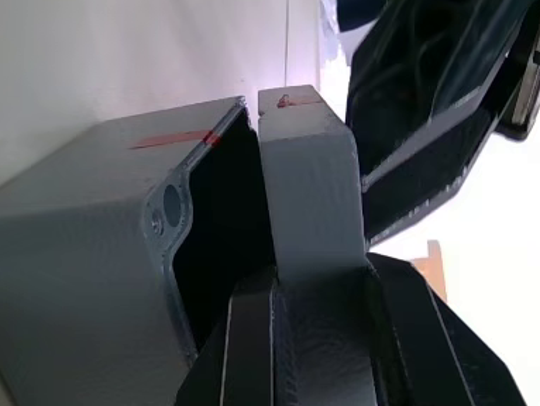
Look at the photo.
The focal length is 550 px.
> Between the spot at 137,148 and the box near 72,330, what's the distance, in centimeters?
~4.0 centimeters
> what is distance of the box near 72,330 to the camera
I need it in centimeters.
The box near 72,330 sits about 9.8 centimeters away.
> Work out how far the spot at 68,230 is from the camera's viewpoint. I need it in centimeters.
Maybe 9.0 centimeters.
